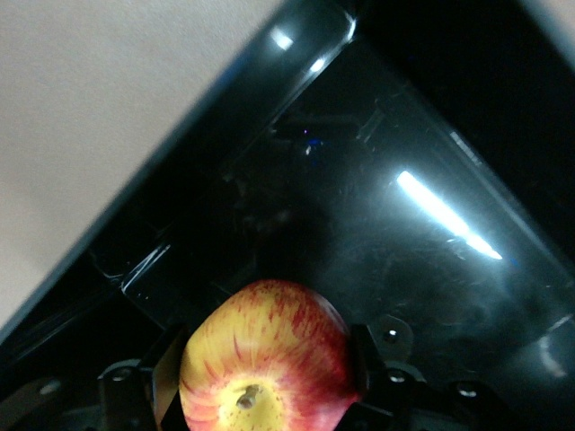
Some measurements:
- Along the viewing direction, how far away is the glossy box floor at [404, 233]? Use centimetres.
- 20.8 centimetres
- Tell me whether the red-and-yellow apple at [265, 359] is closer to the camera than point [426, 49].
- Yes
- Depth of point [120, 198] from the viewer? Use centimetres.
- 21.8 centimetres
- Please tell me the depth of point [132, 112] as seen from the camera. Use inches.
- 8.0 inches
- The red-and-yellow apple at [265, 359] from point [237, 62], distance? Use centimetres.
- 15.4 centimetres
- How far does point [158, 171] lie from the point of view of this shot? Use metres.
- 0.184 metres
